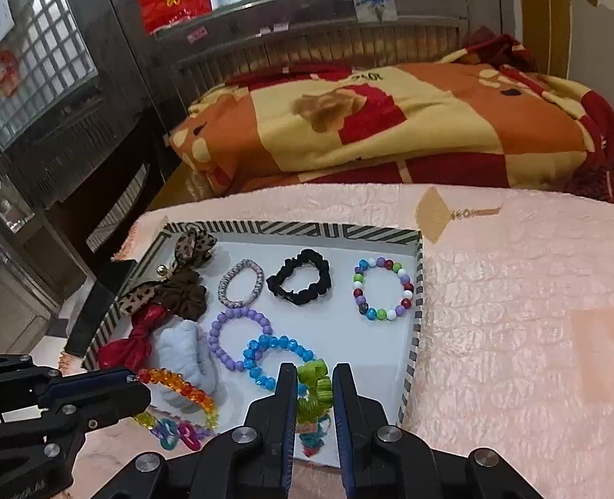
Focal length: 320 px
Which is closest to the camera between the spot at pixel (276, 93) and the spot at pixel (449, 384)?
A: the spot at pixel (276, 93)
B: the spot at pixel (449, 384)
Answer: B
What's the depth to the spot at pixel (407, 83)?
A: 30.8 in
B: 8.5 in
C: 16.2 in
Answer: C
Any idea how far the spot at pixel (407, 83) is from the spot at pixel (234, 50)?
A: 14.7 in
B: 37.3 in
C: 23.4 in
Answer: A
Please compare the spot at pixel (234, 50) and the spot at pixel (79, 289) and say which is nearer to the camera.
A: the spot at pixel (234, 50)
B: the spot at pixel (79, 289)
Answer: A
Tell me how far into the scene the spot at pixel (96, 474) sits, measured from the camera.
A: 15.1 in
B: 8.1 in
C: 4.3 in
Answer: B
How far off is the spot at pixel (348, 433) from whoever took this picture?
A: 23.9 in
B: 11.9 in
C: 3.0 in
D: 5.9 in
Answer: C
I'd like to know the distance between the spot at pixel (348, 433) and the spot at pixel (449, 384).
A: 7.5 in
B: 3.7 in
Answer: A
Measure the spot at pixel (276, 93) to the spot at pixel (79, 289), straight line.
A: 177.2 in
B: 17.6 in
C: 82.1 in
D: 38.0 in
Answer: C
